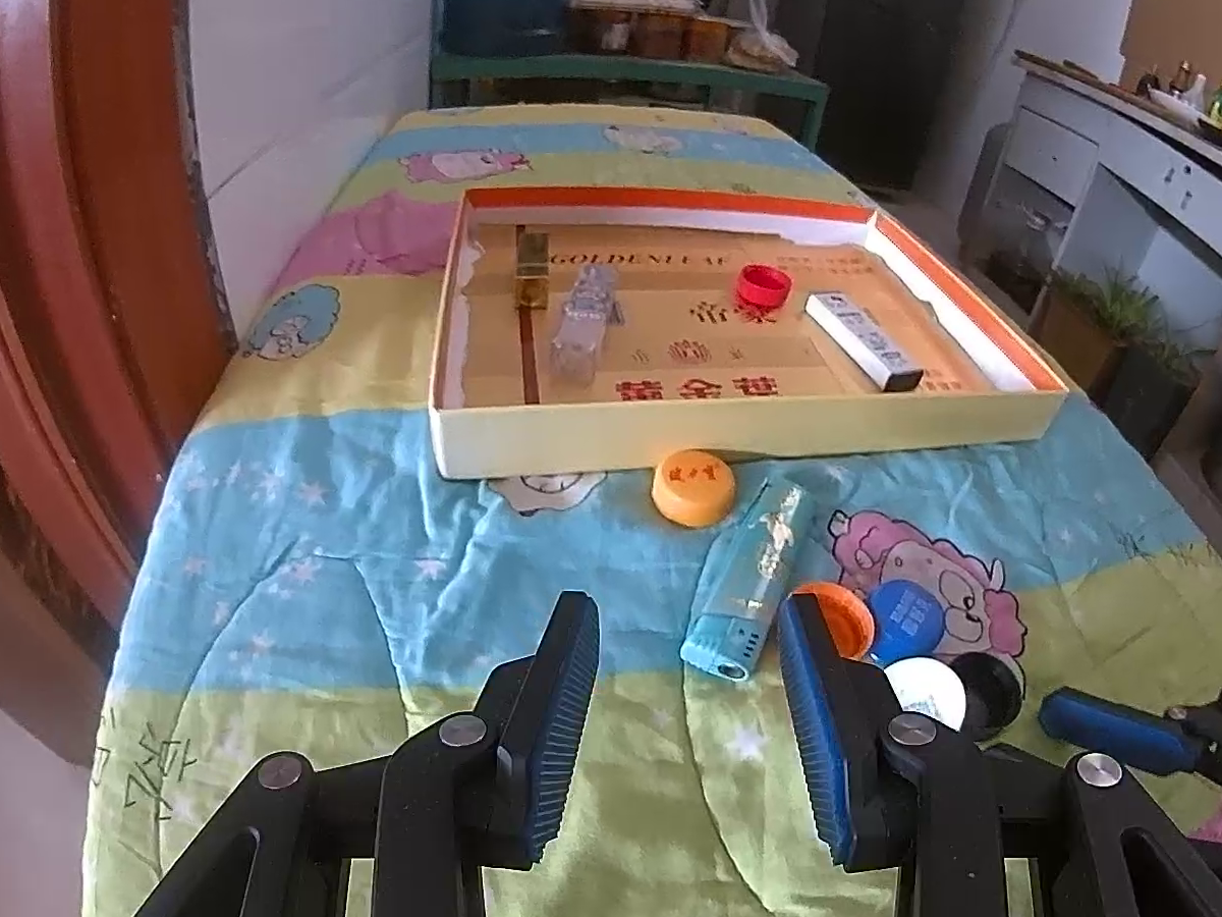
If a sonar at the camera pinged, whose echo would come back last, the red cap @ <764, 288> or the orange cap @ <690, 481>?
A) the orange cap
B) the red cap
-> B
Switching sharp focus from the orange cap @ <690, 481> to the red cap @ <764, 288>, should the focus distance move nearer or farther?
A) farther
B) nearer
-> A
